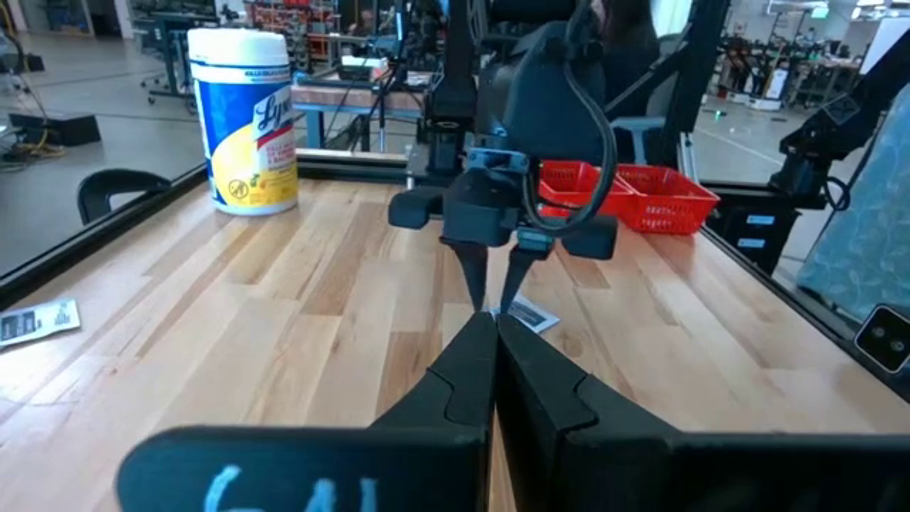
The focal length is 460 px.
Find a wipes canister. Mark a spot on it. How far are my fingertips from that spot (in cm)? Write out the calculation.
Where the fingertips would meet: pixel (501, 341), depth: about 11.0 cm
Wipes canister: pixel (238, 57), depth: about 50.1 cm
Forward = object depth - fingertip depth = 50.1 - 11.0 = 39.1 cm
Right of the fingertips: about -25.2 cm
Down from the fingertips: about -24.2 cm
Distance = sqrt(forward^2 + right^2 + down^2) = sqrt(39.1^2 + (-25.2)^2 + (-24.2)^2) = 52.4 cm
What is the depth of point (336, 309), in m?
0.415
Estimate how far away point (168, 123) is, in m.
4.070
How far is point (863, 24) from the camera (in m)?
3.853
